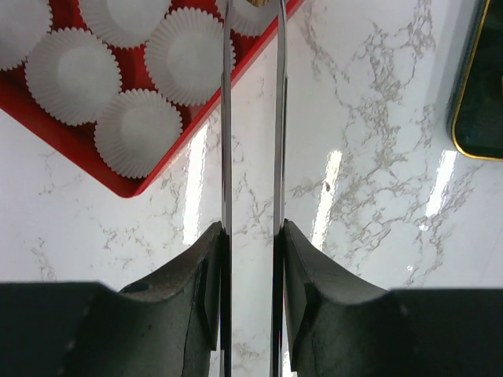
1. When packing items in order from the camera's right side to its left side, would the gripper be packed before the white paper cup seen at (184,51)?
yes
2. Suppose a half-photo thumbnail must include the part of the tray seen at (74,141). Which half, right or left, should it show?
left
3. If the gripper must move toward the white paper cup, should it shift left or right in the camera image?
left
